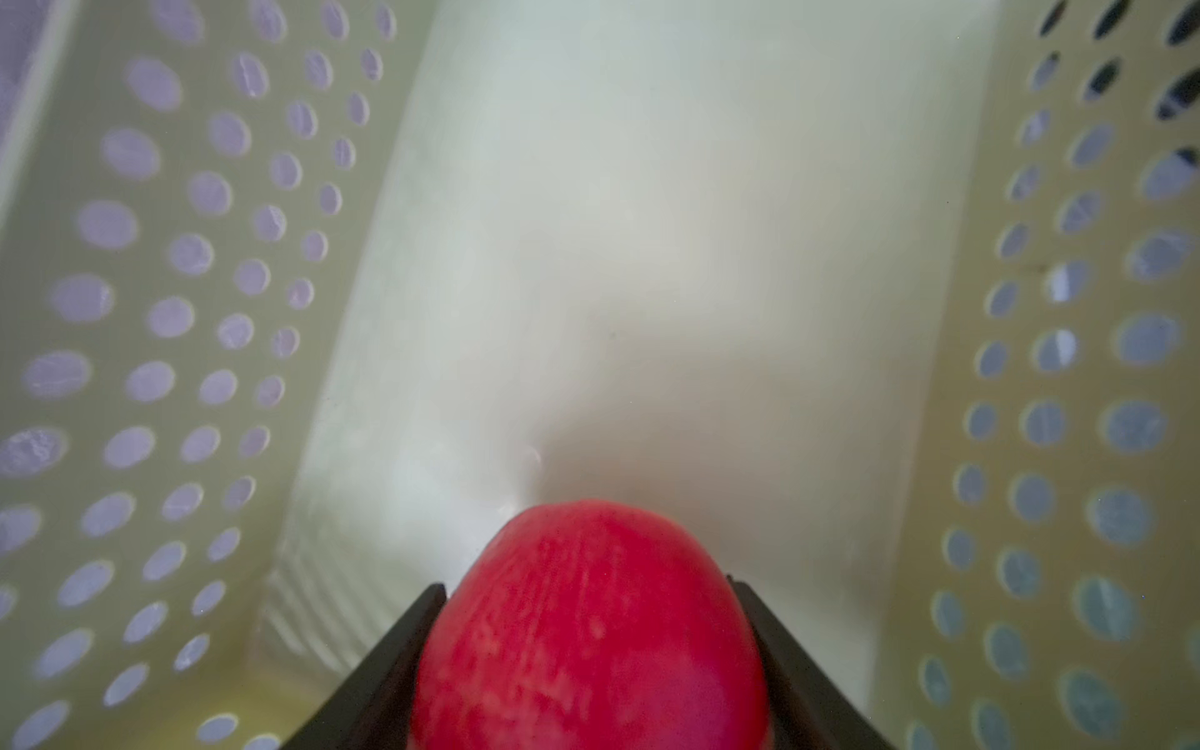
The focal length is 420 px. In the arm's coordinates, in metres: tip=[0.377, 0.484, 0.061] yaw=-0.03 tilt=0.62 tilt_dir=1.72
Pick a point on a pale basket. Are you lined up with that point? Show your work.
Pale basket: at (194, 259)
Where the gripper would land, going straight down: (590, 606)
Offset right in the image ≈ -0.095 m
Offset up in the image ≈ 0.075 m
Image right, in the arm's axes = (cos(yaw), sin(yaw)) = (cos(-0.03), sin(-0.03)) = (1.000, -0.030)
Image up, in the arm's axes = (-sin(yaw), cos(yaw)) = (0.030, 1.000)
Move = offset right × image right + offset up × image up = -0.095 × (1.000, -0.030) + 0.075 × (0.030, 1.000) = (-0.093, 0.078) m
Target = tip + move = (0.377, 0.484) + (-0.093, 0.078) = (0.284, 0.562) m
Distance to move = √((-0.093)² + 0.078²) = 0.121 m
Lined up (within 0.02 m)? 0.121 ≥ 0.02, so no
